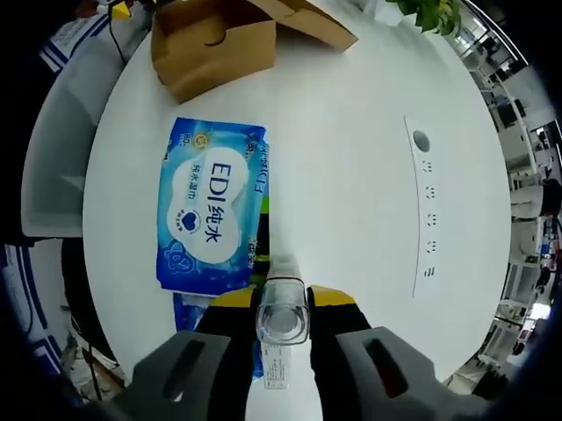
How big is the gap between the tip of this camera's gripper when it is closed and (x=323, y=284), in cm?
9.3

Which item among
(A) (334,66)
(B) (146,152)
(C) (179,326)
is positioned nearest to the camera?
(C) (179,326)

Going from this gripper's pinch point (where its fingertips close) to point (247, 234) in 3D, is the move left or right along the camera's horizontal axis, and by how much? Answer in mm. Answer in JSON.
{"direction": "left", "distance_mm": 43}

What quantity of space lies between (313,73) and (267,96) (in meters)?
0.088

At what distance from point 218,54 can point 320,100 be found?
0.149 metres

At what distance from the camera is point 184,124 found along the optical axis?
0.522 feet

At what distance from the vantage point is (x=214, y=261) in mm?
159

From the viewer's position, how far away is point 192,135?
16.4cm

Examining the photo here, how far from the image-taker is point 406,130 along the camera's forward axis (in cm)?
22.7

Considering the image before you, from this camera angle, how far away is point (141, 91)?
211mm

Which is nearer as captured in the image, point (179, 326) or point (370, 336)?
point (370, 336)

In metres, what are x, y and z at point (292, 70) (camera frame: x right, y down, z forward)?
(0.017, -0.206, 0.225)

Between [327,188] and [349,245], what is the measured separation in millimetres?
73

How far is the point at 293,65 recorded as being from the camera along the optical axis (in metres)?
0.226

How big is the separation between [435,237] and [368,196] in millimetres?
147

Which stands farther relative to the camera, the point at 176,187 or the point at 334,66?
the point at 334,66

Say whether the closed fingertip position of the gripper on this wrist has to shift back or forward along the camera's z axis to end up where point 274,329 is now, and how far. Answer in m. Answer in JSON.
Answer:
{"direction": "back", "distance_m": 0.048}

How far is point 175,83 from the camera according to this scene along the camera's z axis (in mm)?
166

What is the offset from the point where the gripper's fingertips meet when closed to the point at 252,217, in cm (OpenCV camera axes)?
(-3.8, -4.6, 4.1)

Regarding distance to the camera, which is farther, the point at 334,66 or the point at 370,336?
the point at 334,66

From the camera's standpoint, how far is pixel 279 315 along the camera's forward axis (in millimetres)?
83

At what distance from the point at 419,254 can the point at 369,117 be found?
8.50 inches

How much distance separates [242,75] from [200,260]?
0.249m

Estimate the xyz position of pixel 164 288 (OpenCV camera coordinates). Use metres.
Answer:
(-0.122, 0.085, 0.151)

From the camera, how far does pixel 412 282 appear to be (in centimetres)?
20.9

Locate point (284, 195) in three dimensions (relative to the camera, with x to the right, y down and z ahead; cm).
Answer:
(0.4, -1.3, 20.9)

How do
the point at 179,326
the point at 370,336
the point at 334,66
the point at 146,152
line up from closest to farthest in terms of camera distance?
1. the point at 370,336
2. the point at 179,326
3. the point at 146,152
4. the point at 334,66
